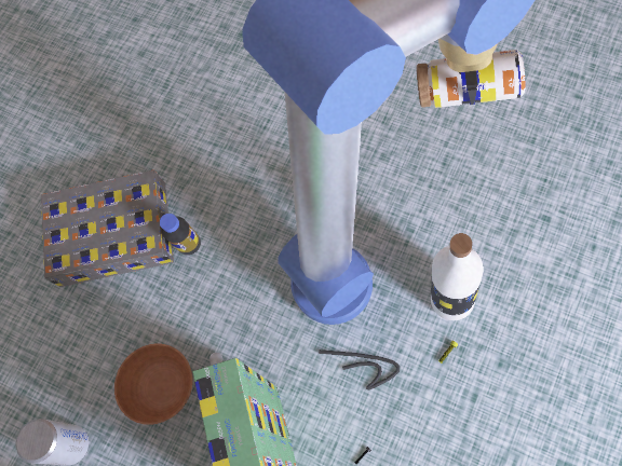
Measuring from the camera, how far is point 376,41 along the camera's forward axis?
25.05 inches

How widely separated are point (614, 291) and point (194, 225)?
0.758 meters

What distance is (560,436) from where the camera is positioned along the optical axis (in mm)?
1143

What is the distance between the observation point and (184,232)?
126.8 centimetres

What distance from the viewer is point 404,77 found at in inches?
55.29

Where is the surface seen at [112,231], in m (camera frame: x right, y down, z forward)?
(-0.352, -0.003, 1.314)

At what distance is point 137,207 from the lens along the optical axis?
1323 millimetres

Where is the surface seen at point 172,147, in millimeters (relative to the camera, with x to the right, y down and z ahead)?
(-269, -167, 1426)

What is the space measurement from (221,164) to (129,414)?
1.594 feet

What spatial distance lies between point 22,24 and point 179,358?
2.739ft

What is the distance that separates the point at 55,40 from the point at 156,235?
54.8 cm

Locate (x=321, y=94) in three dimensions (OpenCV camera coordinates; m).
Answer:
(0.009, -0.122, 0.638)

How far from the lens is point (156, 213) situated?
4.311 feet

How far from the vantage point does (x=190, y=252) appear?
1336 mm

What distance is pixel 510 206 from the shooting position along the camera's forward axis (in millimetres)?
1284

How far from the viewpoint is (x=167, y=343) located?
4.241 ft
